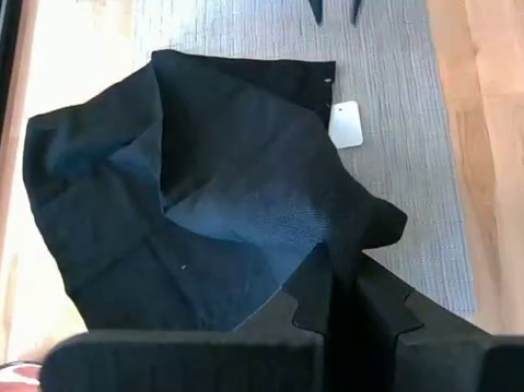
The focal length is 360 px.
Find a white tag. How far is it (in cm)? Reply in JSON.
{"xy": [345, 122], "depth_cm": 37.7}
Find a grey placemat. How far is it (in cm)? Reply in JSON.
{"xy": [243, 27], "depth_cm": 42.9}
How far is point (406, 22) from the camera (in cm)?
39.1
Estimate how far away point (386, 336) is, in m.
0.062
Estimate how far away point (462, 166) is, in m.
0.349
